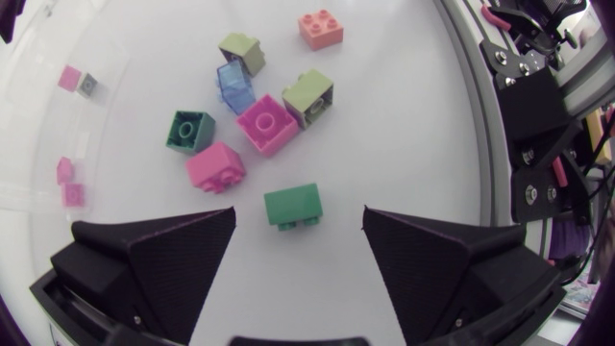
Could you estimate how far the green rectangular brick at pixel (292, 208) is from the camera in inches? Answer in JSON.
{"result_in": 4.8}

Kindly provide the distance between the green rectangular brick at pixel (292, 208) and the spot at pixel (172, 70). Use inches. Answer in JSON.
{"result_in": 7.9}

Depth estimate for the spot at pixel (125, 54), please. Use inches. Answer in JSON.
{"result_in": 9.0}

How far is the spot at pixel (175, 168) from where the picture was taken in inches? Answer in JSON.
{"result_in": 6.7}

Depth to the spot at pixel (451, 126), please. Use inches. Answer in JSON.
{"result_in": 6.0}

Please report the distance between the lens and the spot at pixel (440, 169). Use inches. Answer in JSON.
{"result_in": 5.7}

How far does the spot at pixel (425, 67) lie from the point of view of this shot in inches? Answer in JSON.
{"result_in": 6.6}

